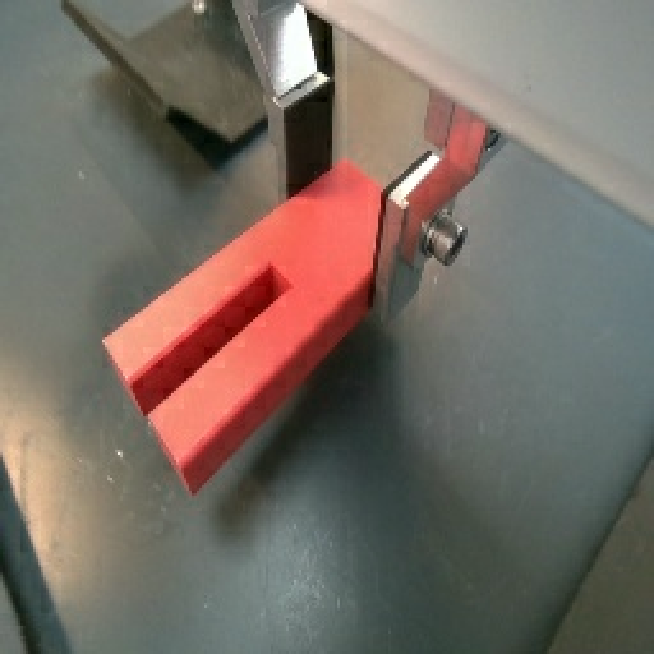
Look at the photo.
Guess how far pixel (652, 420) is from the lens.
About 14.2 cm.
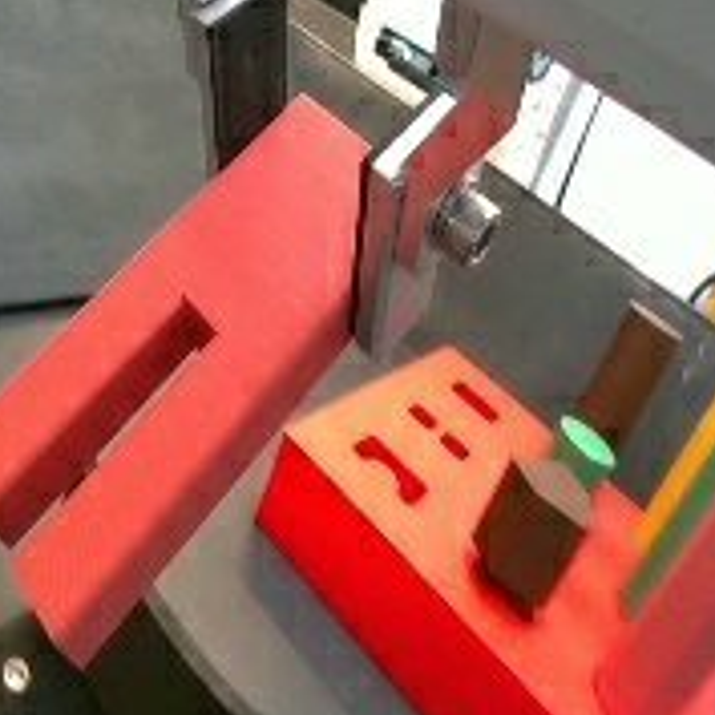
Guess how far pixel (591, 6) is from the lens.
About 6.7 cm.
